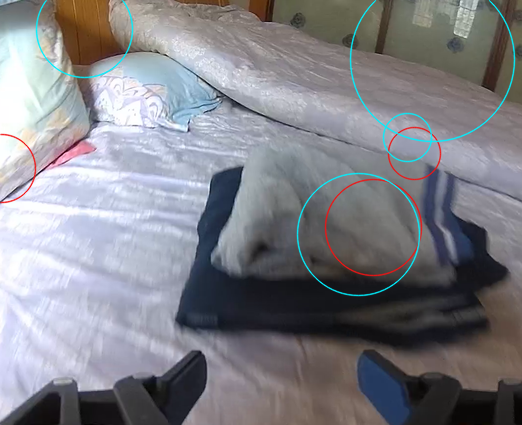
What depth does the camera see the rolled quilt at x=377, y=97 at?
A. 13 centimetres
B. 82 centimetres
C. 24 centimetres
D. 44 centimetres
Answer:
B
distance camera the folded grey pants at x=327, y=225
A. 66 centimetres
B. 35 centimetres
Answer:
B
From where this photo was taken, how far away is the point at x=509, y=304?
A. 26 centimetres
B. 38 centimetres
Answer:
B
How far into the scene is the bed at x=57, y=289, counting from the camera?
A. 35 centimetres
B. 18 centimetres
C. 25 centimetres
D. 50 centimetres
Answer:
A
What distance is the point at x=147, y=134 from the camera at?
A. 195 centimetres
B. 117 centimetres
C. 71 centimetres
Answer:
C
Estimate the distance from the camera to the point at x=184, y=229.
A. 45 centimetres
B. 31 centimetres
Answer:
A
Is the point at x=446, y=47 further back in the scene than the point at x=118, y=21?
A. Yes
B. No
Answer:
A
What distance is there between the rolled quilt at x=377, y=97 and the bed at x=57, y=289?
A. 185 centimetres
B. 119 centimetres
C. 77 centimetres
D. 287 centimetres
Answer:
C
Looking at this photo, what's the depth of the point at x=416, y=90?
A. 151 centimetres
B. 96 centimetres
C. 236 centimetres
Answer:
B
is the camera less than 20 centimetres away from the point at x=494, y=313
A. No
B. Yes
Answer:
A
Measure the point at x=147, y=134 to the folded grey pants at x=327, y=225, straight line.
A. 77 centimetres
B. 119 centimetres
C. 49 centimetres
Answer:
C
